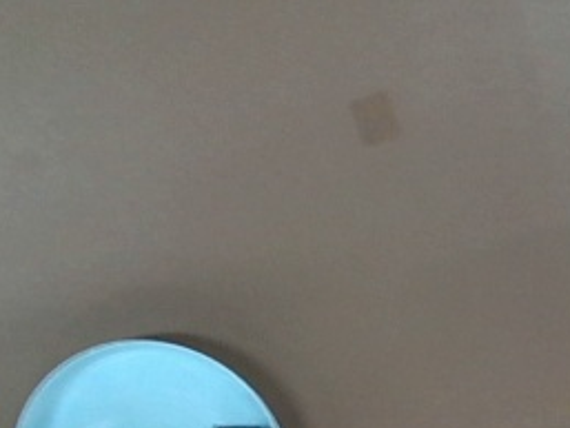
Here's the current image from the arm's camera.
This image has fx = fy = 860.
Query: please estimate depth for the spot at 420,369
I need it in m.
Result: 0.547 meters.
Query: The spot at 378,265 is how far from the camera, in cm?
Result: 54.5 centimeters.
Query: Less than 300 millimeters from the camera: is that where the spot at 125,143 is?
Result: No.
